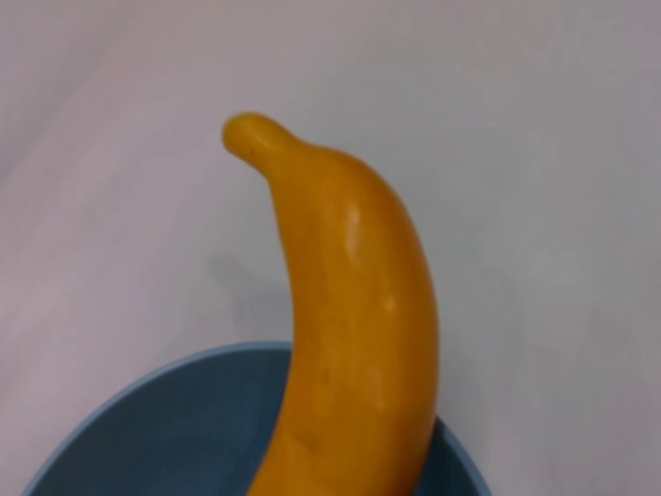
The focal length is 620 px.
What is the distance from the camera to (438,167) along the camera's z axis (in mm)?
324

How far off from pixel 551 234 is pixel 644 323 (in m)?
0.056

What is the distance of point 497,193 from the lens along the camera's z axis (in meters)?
0.305

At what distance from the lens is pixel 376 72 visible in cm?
37.9

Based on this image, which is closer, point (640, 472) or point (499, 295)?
point (640, 472)

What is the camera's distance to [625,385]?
0.238 meters

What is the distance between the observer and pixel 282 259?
1.029ft

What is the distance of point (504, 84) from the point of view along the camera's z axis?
34.7 centimetres

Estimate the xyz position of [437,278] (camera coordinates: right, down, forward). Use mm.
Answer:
(46, 13, 286)

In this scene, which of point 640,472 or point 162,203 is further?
point 162,203

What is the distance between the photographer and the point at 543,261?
0.277 meters

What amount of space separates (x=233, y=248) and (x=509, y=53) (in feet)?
0.631

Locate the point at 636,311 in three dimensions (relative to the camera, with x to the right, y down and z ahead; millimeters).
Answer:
(120, 25, 254)

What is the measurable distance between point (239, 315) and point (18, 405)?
0.369 feet

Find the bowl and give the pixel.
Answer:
(156, 435)

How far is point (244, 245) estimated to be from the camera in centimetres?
32.5

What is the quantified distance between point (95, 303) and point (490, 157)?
8.50 inches

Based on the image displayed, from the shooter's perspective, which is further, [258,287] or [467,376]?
[258,287]

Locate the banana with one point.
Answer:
(351, 300)
